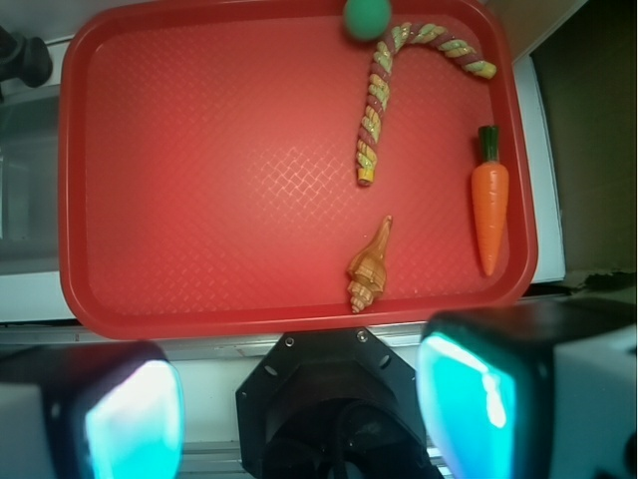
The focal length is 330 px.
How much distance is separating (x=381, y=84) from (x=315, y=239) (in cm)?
14.8

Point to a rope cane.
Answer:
[379,84]

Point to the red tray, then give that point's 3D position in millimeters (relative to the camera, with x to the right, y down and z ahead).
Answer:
(200, 180), at (-93, -58, 297)

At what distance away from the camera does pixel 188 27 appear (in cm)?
30.7

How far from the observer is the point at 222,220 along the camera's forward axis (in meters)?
0.29

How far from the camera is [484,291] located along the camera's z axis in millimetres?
283

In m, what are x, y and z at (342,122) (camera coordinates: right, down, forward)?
(0.036, -0.112, 0.301)

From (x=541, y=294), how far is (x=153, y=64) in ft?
1.42

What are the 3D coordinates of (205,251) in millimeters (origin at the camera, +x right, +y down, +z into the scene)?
(-87, 7, 292)

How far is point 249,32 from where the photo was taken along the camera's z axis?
30.6 cm

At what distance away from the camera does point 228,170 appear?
0.30m

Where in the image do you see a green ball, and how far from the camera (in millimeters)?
(366,16), 273 millimeters

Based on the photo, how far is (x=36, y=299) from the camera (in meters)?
0.30

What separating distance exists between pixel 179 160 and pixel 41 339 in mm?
220

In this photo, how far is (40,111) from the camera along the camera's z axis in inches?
12.49

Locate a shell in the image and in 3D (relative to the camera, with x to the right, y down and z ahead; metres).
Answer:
(369, 267), at (0.053, 0.019, 0.264)

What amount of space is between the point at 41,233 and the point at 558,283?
0.51 meters

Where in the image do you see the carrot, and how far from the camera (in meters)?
(488, 205), 0.277 meters

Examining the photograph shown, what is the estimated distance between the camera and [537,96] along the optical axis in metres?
0.31
